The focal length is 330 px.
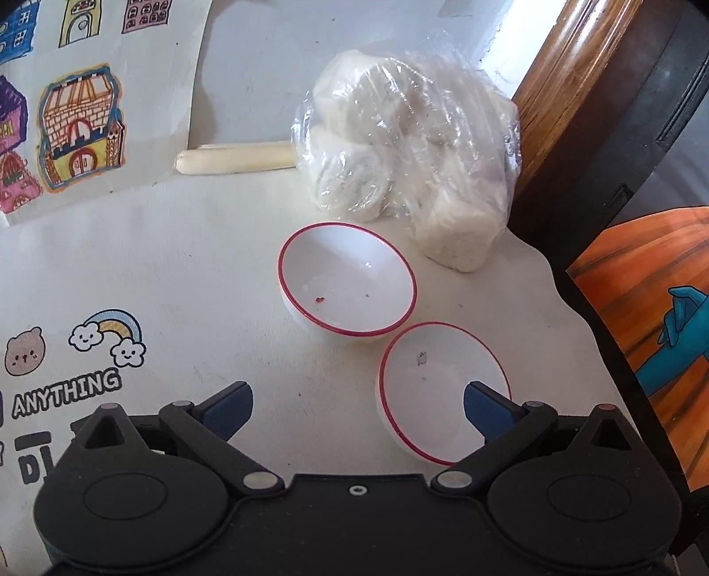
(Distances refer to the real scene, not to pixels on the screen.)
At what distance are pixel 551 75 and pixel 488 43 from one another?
0.098 metres

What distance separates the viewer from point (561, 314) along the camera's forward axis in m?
0.311

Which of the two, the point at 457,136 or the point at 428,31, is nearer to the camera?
the point at 457,136

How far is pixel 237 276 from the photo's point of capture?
8.68 inches

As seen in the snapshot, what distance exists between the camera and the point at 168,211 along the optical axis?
0.228m

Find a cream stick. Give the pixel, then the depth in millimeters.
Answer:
(235, 160), 264 millimeters

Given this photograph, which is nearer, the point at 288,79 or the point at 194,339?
the point at 194,339

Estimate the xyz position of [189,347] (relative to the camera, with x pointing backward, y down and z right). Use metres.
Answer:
(-0.180, 0.025, -0.101)

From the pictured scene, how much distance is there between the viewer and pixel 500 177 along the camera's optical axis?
0.232m

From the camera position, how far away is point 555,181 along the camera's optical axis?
0.401m

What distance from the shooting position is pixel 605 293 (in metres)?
0.485

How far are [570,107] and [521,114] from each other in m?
0.066

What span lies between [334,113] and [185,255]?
149 millimetres

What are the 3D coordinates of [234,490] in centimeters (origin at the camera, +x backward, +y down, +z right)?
(-5.4, 3.6, -2.4)

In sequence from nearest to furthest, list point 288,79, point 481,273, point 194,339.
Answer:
point 194,339 < point 288,79 < point 481,273

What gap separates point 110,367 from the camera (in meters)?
0.154

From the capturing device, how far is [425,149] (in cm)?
22.9

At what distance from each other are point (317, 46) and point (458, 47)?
0.610 feet
